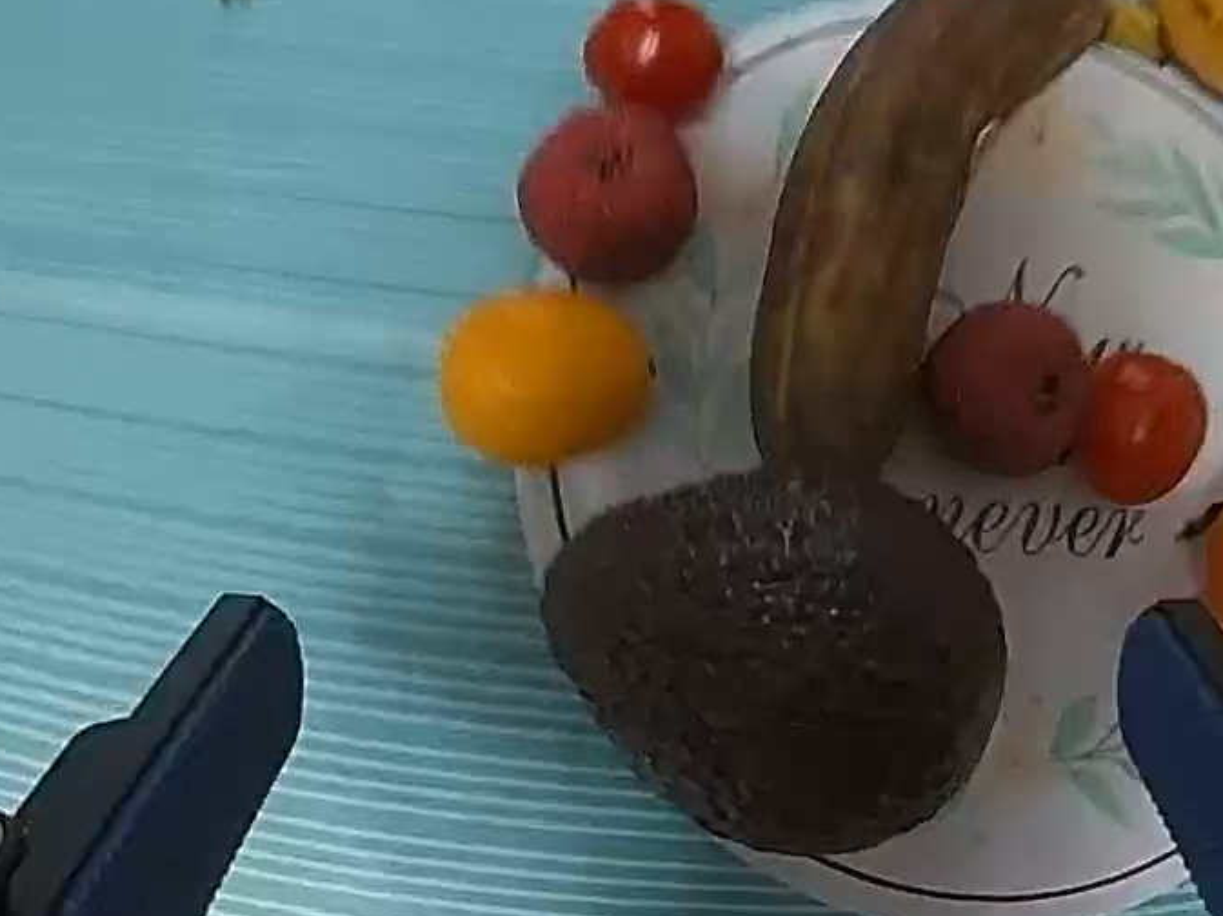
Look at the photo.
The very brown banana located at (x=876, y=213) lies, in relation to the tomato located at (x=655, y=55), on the right side of it in the image.
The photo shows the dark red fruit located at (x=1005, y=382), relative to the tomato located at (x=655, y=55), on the right.
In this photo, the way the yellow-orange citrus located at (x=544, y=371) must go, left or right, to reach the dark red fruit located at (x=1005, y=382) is right.
